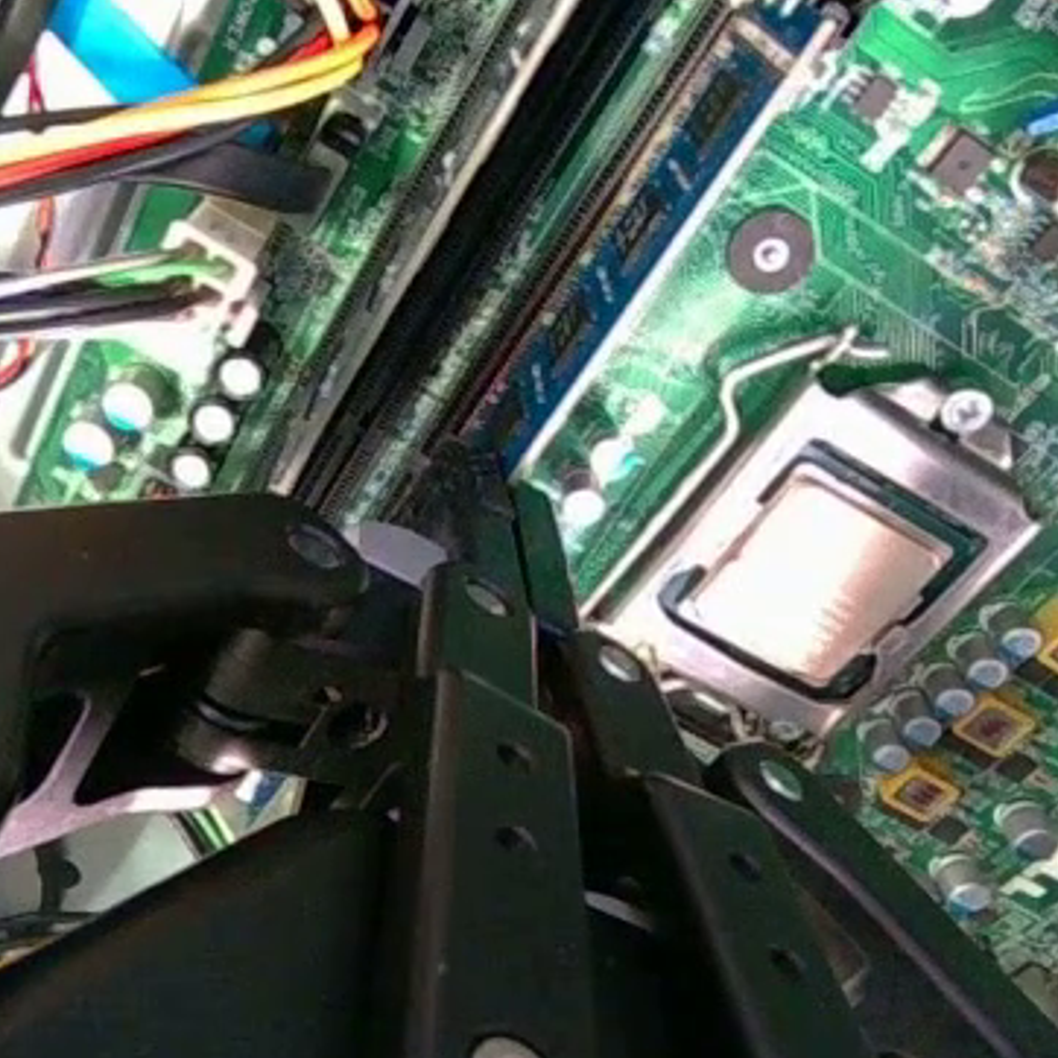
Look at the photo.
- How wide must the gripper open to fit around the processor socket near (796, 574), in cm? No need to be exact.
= 6
